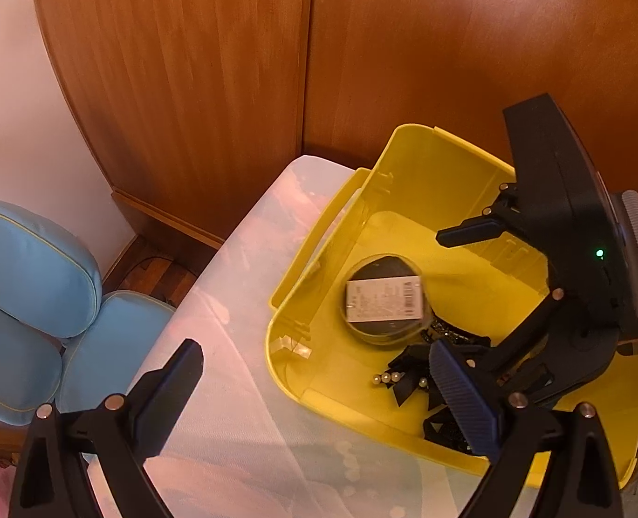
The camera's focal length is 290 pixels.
Question: Of the two, point [320, 470] and point [309, 169], which is closest to the camera? Answer in JSON.
Answer: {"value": "point [320, 470]"}

Question: what is distance between point [320, 470] and point [479, 297]
(Unit: centimeters) Answer in JSON.
Answer: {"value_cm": 22.7}

Question: Give the depth of point [152, 43] relative to the camera. (Unit: centimeters) Answer in JSON.
Answer: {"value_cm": 28.0}

Question: Give me the range from the camera to point [244, 65]. (Unit: centimeters) Answer in JSON.
Answer: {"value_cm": 28.4}

Question: What depth would a depth sensor at the camera report for point [389, 418] (centimeters)? Answer in JSON.
Answer: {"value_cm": 20.4}

